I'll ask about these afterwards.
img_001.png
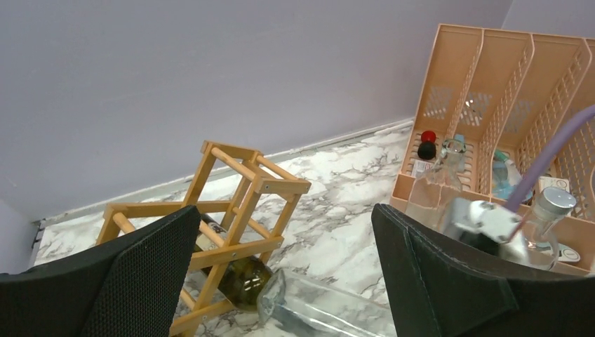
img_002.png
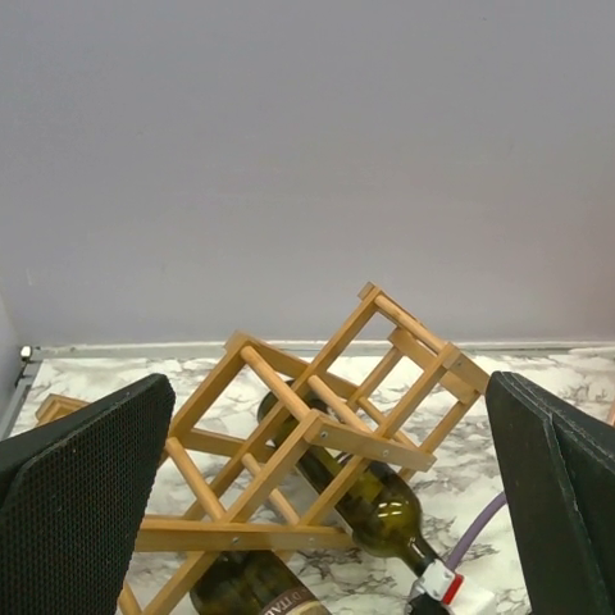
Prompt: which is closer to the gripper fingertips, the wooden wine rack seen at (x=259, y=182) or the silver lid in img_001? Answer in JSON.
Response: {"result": "wooden wine rack"}

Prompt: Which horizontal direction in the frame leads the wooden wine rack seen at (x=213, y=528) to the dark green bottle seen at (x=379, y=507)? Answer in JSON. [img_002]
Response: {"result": "right"}

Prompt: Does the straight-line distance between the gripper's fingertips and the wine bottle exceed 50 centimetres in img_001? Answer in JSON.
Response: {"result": false}

